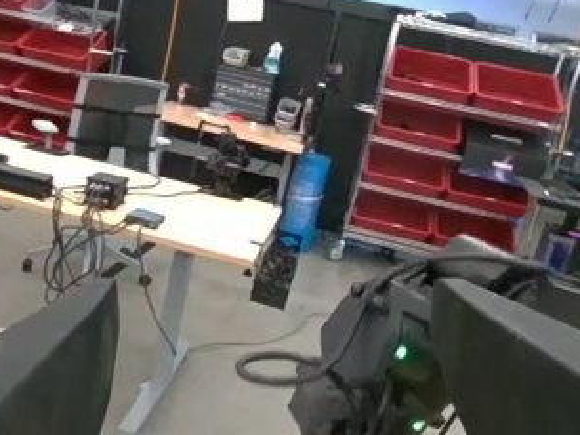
### Is the spot at (153, 338) farther from the camera than the spot at (132, 155)?
No.

### What is the distance between the camera and the spot at (16, 20)?
The estimated depth of the spot at (16, 20) from the camera is 4.78m.

### How much more distant from the viewpoint is the spot at (449, 103) than the spot at (117, 424)?
The spot at (449, 103) sits deeper in the scene than the spot at (117, 424), by 2.22m.

### Can you estimate how far the spot at (449, 103) is from the spot at (117, 424)?
The Euclidean distance from the spot at (117, 424) to the spot at (449, 103) measures 3.21m.

### What is the Euclidean distance between the spot at (16, 20) and the spot at (42, 258)?
Taking depth into account, the spot at (16, 20) and the spot at (42, 258) are 2.41m apart.

### How far into the scene is the spot at (42, 258), counting from the camera?
In camera coordinates, the spot at (42, 258) has a depth of 3.46m.

### how far away is the spot at (159, 432) from the camera in this shot
The scene depth at the spot at (159, 432) is 2.24m.

